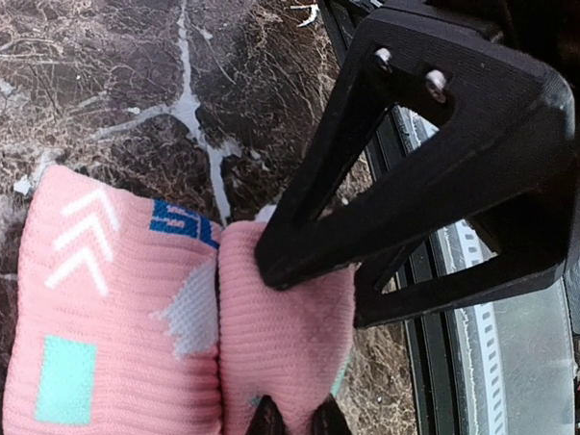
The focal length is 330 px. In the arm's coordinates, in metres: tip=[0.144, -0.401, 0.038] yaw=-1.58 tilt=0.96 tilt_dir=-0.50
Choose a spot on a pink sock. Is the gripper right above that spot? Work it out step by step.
Pink sock: pixel (115, 318)
Going straight down, the gripper lands at: (254, 396)
Error right in the picture ≈ -0.053 m
Error up in the picture ≈ 0.023 m
Picture right, in the arm's axes = (cos(yaw), sin(yaw)) = (cos(-1.58), sin(-1.58)) = (-0.009, -1.000)
Picture up, in the arm's axes = (-sin(yaw), cos(yaw)) = (1.000, -0.009)
Move = error right * picture right + error up * picture up = -0.053 * (-0.009, -1.000) + 0.023 * (1.000, -0.009) = (0.023, 0.053) m
Goal = tip + move = (0.144, -0.401) + (0.023, 0.053) = (0.167, -0.348) m
Distance to move = sqrt(0.023^2 + 0.053^2) = 0.058 m
Lined up (within 0.02 m)? 0.058 >= 0.02, so no
